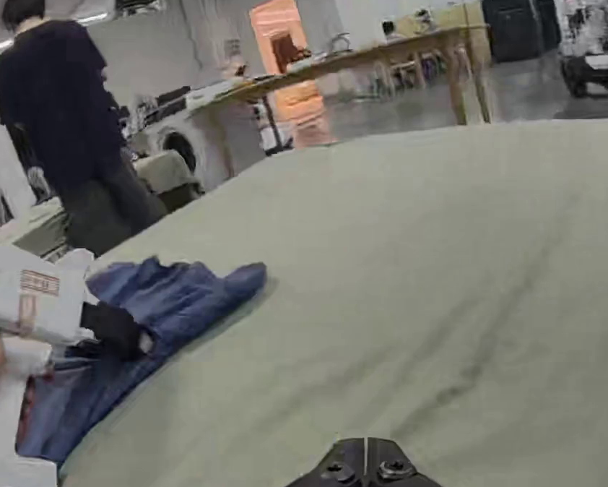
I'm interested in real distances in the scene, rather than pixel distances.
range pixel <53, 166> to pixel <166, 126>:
1.37 m
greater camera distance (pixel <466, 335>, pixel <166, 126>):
pixel <166, 126>
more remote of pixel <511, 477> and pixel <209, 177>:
pixel <209, 177>
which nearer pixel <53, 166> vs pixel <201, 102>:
pixel <53, 166>
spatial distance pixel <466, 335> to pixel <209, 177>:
2.70 m
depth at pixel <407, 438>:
0.23 m
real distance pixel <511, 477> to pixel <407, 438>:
0.07 m
